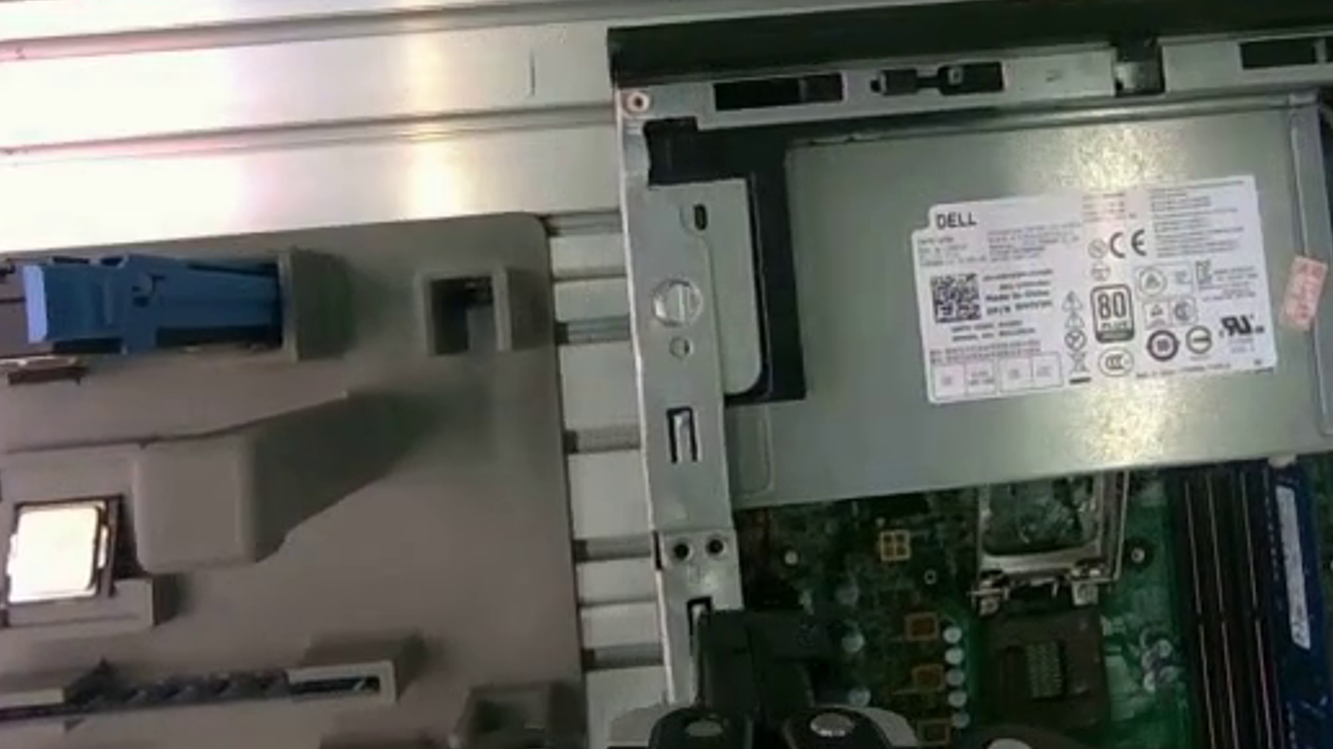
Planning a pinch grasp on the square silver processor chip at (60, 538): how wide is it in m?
It's about 0.034 m across.

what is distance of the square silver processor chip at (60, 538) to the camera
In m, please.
That's 0.354 m.

